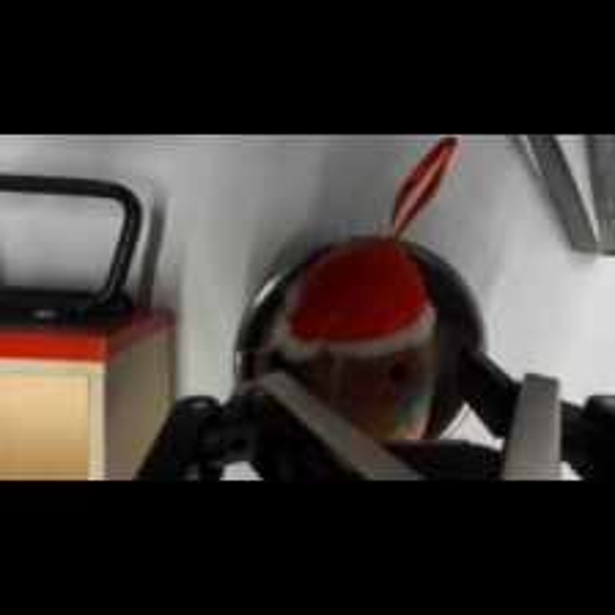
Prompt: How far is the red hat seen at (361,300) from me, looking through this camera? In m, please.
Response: 0.133

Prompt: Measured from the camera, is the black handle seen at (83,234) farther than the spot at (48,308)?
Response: Yes.

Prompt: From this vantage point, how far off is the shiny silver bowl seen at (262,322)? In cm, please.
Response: 16.3

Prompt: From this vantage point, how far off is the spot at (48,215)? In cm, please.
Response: 18.3

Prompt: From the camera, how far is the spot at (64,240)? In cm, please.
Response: 18.6

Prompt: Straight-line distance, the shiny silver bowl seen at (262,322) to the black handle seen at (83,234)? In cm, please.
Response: 11.7

